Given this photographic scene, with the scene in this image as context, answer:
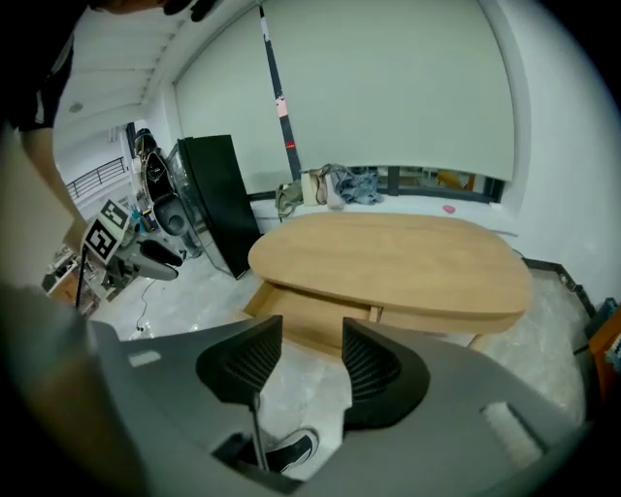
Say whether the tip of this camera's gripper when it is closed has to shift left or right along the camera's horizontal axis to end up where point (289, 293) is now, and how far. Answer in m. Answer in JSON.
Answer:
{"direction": "left", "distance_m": 0.065}

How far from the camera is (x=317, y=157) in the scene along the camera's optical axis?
3.659 ft

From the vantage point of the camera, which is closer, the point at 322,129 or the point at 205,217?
the point at 205,217

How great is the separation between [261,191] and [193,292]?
117.1cm

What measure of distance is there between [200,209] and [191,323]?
30.14 inches

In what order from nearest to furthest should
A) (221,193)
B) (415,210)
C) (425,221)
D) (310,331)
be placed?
(310,331), (425,221), (415,210), (221,193)

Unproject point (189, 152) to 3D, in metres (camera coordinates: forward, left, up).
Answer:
(0.612, 0.711, 0.540)

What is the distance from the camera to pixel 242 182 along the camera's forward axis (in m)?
0.99

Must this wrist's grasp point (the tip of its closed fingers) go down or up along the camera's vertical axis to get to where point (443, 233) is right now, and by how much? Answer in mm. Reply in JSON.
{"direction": "up", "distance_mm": 96}

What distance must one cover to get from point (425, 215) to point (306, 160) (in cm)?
104.7

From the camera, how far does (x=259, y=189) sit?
4.751 feet

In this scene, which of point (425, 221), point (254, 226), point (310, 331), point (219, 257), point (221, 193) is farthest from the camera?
point (254, 226)

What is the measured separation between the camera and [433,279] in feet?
0.90

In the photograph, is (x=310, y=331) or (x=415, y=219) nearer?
(x=310, y=331)

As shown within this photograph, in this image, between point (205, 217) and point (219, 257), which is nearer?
point (205, 217)

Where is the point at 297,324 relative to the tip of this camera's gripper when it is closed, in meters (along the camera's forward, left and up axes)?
(0.252, 0.032, -0.156)

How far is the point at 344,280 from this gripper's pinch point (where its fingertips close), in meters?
0.24

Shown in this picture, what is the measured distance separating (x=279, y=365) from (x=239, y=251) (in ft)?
2.80

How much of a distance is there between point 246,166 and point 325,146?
847mm

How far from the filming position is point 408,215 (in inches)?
22.60

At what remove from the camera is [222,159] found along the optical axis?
32.06 inches

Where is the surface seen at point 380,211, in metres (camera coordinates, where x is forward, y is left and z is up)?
(0.849, -0.427, 0.216)

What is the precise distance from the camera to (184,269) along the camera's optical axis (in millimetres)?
1365

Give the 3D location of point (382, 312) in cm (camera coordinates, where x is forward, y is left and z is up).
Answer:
(30.7, -16.6, -15.6)

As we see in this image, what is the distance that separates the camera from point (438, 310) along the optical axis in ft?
0.71

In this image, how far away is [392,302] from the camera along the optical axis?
0.842 ft

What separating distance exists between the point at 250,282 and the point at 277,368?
0.66m
